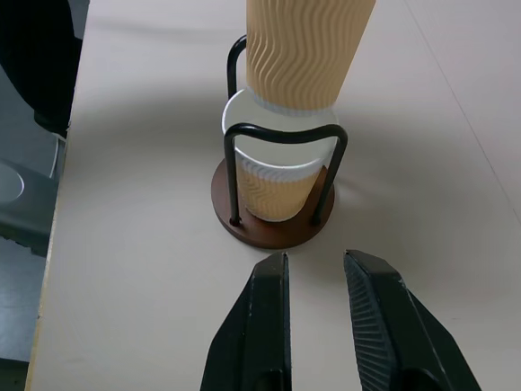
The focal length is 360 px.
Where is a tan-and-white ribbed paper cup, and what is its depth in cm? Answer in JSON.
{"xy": [302, 40], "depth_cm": 15.2}
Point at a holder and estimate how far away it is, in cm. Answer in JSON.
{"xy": [253, 231], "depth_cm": 28.1}
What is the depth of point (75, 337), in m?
0.243
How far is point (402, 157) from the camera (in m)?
0.339
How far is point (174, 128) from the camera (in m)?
0.326
